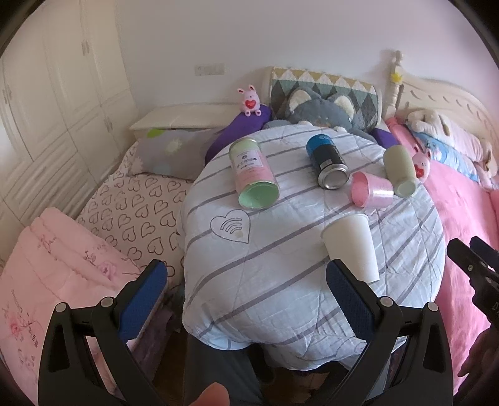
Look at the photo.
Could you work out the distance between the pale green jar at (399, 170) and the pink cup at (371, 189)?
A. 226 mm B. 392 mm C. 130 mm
C
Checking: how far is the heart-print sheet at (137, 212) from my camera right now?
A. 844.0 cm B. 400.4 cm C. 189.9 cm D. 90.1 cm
D
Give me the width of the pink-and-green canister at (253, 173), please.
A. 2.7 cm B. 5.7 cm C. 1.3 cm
B
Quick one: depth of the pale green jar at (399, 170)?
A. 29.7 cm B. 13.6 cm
A
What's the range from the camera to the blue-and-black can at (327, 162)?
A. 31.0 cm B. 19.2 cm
A
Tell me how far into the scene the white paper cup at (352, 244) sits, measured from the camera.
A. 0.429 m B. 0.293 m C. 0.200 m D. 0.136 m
C
